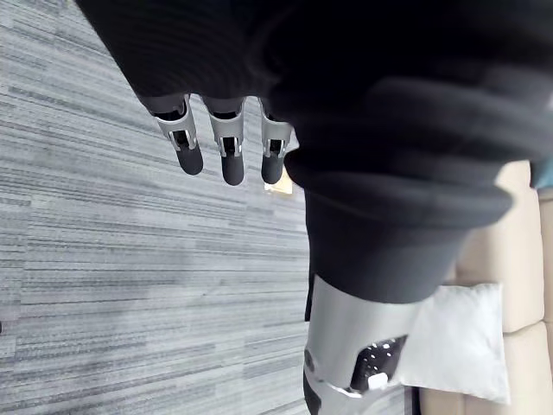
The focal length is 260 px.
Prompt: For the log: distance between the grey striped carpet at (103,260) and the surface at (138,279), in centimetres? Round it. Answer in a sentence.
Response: I get 7cm.

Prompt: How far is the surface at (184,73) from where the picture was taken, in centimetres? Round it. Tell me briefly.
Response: 7cm.

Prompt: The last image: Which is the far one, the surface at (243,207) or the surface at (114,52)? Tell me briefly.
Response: The surface at (243,207).

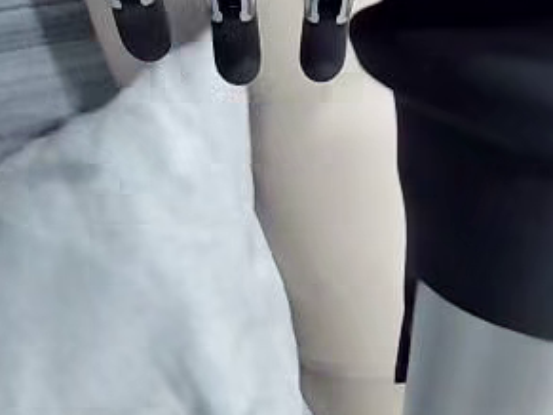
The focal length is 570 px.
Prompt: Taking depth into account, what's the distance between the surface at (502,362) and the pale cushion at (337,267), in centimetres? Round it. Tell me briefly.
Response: Roughly 26cm in a straight line.

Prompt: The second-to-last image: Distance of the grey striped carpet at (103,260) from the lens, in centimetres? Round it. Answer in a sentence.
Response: The grey striped carpet at (103,260) sits about 51cm away.

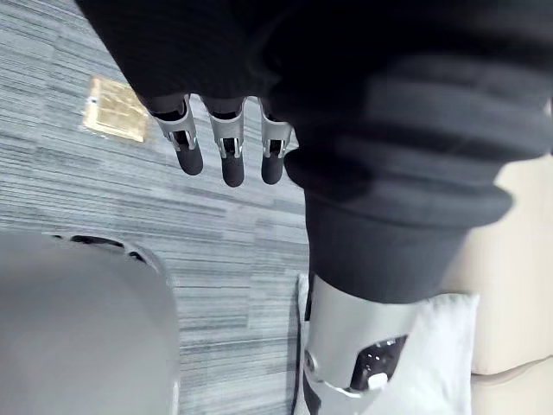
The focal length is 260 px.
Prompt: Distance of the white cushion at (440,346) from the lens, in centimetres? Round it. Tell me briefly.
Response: Roughly 51cm from the viewpoint.

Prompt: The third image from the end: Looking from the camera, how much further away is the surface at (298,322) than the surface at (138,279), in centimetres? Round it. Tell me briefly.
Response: 23cm more distance.

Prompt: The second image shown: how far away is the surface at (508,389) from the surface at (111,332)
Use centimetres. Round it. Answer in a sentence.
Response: That's roughly 33cm.

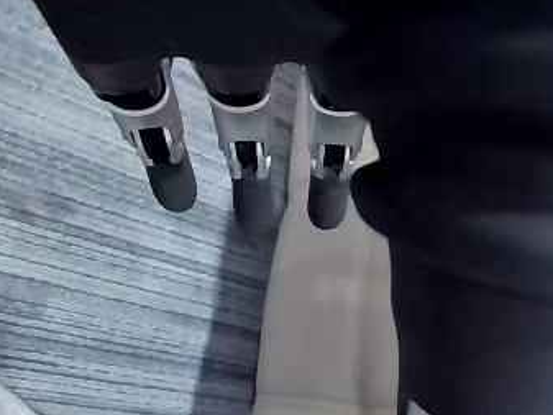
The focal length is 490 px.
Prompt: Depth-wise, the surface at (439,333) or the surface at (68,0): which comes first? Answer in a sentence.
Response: Pretty sure it's the surface at (439,333).

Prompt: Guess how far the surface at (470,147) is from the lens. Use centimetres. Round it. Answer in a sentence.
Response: Its depth is about 5cm.

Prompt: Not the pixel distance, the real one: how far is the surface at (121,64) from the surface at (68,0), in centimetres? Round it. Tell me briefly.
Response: ~2cm

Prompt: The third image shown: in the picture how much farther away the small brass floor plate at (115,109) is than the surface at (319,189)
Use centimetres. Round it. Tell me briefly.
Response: Roughly 45cm farther from the camera.

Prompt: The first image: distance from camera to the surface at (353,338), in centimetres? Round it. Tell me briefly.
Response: Roughly 7cm.

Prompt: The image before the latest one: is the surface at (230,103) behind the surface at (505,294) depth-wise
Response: no

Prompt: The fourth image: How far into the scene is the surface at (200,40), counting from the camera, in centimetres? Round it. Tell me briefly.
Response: Roughly 8cm from the viewpoint.

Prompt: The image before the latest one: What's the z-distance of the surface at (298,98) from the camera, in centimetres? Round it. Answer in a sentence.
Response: That's 6cm.

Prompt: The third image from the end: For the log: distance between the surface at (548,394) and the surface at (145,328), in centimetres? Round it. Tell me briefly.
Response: approx 31cm

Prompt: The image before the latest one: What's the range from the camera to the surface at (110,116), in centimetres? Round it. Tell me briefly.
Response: About 50cm from the camera.

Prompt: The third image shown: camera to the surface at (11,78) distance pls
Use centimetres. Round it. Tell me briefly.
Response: Roughly 43cm.

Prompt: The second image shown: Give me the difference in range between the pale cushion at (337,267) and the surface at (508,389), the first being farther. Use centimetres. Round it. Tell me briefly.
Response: Looks like 26cm.

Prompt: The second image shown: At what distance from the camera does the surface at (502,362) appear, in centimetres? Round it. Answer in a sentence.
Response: I'd estimate 6cm.

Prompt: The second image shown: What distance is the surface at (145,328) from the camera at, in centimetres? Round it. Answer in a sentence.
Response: The surface at (145,328) sits about 35cm away.

